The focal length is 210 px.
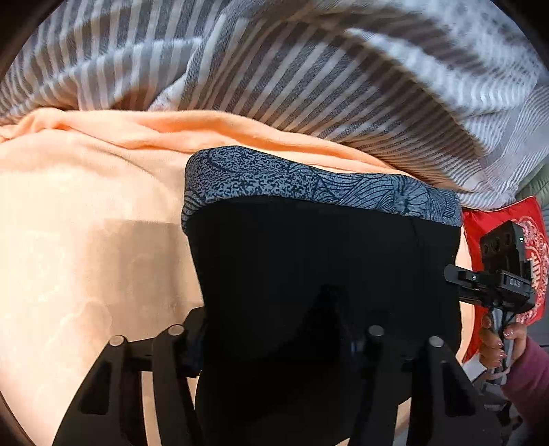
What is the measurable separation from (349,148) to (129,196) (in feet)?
0.690

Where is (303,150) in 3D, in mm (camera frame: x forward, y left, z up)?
(189, -26, 80)

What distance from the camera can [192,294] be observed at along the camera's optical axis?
14.6cm

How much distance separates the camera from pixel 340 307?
9.2 cm

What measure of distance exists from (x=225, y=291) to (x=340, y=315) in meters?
0.054

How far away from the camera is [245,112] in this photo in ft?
0.501

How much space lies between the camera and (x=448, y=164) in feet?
0.631

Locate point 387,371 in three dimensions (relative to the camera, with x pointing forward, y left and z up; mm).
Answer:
(52, -37, -46)

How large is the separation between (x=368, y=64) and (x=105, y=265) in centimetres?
23.4

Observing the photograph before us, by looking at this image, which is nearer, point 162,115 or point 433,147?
point 162,115

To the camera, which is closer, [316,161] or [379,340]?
[379,340]

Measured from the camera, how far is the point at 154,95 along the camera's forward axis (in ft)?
0.356

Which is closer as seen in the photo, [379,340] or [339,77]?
[379,340]

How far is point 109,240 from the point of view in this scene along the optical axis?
11.7cm

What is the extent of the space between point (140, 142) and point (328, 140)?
168mm

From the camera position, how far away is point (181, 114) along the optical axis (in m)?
0.125

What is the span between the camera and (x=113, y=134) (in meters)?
0.104
